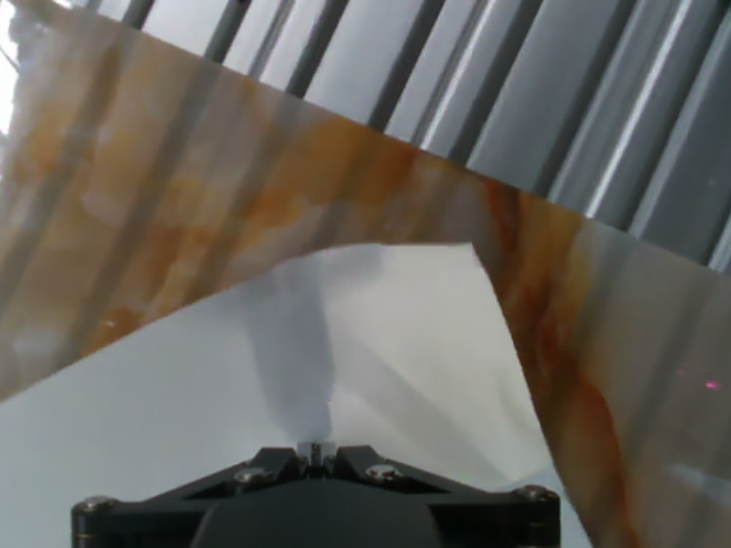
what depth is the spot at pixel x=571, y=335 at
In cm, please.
Depth: 31.1 cm.
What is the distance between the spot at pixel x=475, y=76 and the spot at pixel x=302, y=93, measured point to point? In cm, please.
About 7.9 cm apart.
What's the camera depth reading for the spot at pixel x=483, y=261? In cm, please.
Looks like 31.0 cm.
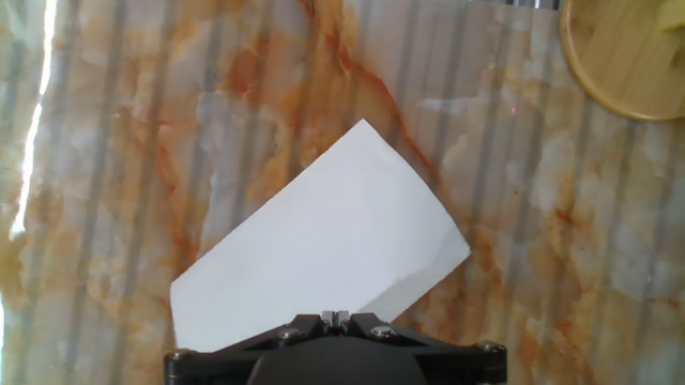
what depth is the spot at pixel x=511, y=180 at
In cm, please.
Depth: 41.2 cm.
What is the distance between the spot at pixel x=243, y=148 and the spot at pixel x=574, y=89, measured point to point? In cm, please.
About 28.3 cm apart.
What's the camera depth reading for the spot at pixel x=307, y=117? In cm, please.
Looks like 40.6 cm.
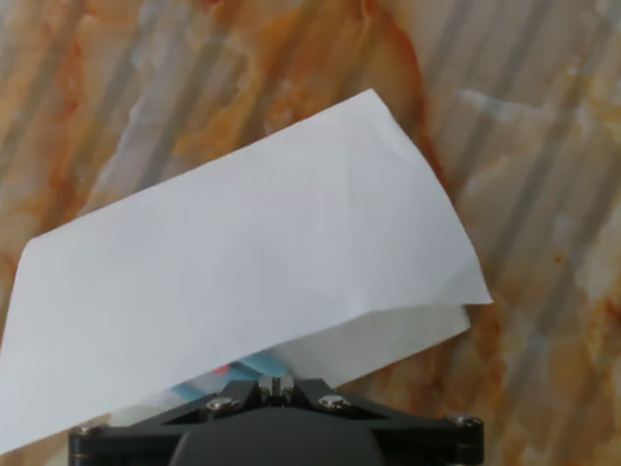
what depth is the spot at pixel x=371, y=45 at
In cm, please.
Depth: 33.7 cm.
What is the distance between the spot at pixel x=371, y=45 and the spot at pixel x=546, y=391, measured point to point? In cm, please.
About 22.1 cm apart.
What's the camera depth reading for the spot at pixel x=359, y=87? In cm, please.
Looks like 33.7 cm.
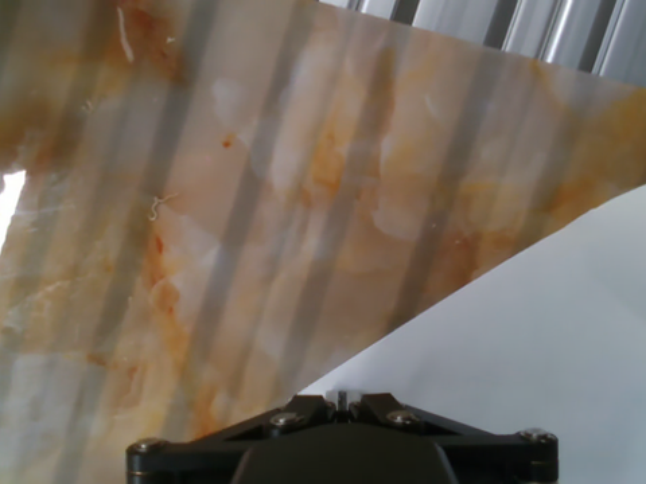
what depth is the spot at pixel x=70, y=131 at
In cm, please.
Depth: 26.3 cm.
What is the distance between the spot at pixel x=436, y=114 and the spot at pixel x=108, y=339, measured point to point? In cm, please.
About 17.0 cm apart.
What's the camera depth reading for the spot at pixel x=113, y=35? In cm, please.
Looks like 25.8 cm.
